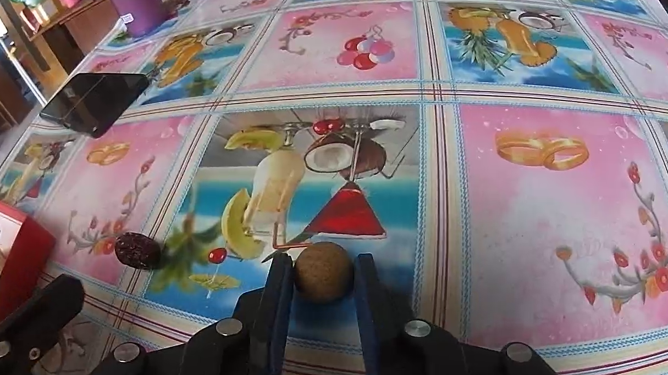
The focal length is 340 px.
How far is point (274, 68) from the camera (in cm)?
23.6
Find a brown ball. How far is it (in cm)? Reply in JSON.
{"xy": [323, 269], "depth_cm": 11.5}
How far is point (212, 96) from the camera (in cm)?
23.0
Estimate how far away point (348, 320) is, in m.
0.12
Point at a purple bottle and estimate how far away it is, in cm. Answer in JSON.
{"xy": [149, 11], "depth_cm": 37.1}
